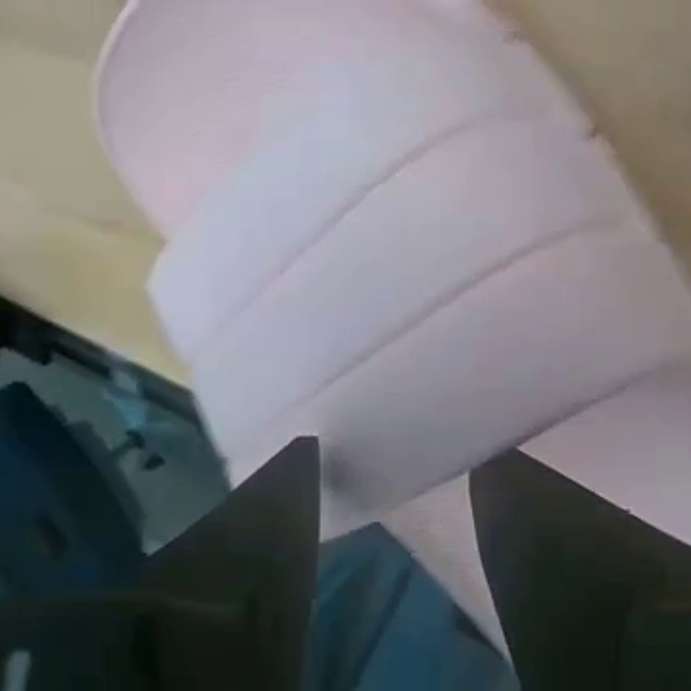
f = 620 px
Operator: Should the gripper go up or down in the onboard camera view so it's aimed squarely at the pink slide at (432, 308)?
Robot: up
